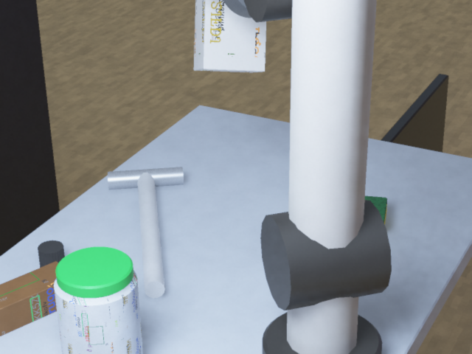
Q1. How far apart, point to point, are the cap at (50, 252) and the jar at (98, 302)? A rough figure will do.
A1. approximately 0.3 m

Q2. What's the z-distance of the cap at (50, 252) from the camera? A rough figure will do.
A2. approximately 1.3 m

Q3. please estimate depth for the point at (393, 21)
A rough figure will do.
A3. approximately 4.5 m

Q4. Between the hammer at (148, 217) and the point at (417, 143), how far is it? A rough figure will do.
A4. approximately 1.5 m

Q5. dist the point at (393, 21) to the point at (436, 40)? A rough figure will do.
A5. approximately 0.3 m

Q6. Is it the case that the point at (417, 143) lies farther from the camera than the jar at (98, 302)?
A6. yes

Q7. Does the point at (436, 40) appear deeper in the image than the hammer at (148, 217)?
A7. yes

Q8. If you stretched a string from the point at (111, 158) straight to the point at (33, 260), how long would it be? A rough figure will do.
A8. approximately 2.1 m

